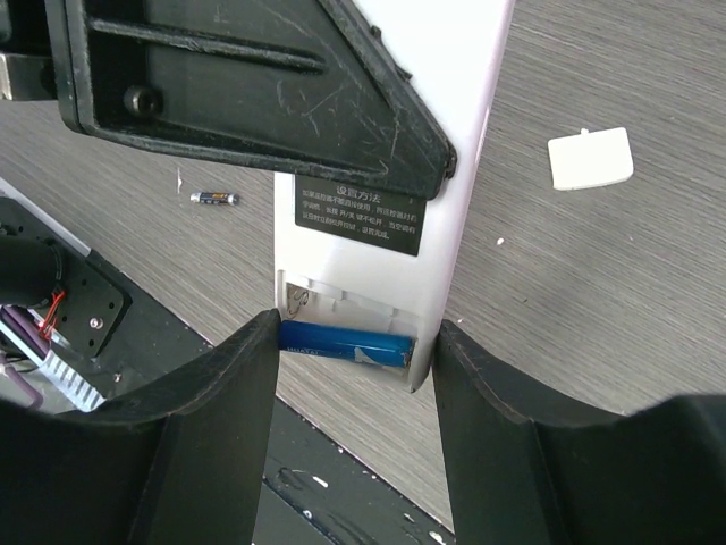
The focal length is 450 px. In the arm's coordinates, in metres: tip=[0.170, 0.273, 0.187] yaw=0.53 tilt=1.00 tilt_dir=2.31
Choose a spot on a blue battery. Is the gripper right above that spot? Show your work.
Blue battery: at (313, 340)
Where the gripper would land: (356, 325)
Error right in the picture ≈ -0.008 m
Error up in the picture ≈ -0.004 m
Picture right, in the arm's axes = (cos(yaw), sin(yaw)) = (cos(0.53), sin(0.53)) = (0.863, 0.506)
Picture up, in the arm's axes = (-sin(yaw), cos(yaw)) = (-0.506, 0.863)
Move = error right · picture right + error up · picture up = -0.008 · (0.863, 0.506) + (-0.004) · (-0.506, 0.863) = (-0.005, -0.008) m
New position = tip + move = (0.170, 0.273) + (-0.005, -0.008) = (0.165, 0.265) m
Distance to move = √((-0.005)² + (-0.008)²) = 0.009 m
Lined up (within 0.02 m)? 0.009 < 0.02, so yes
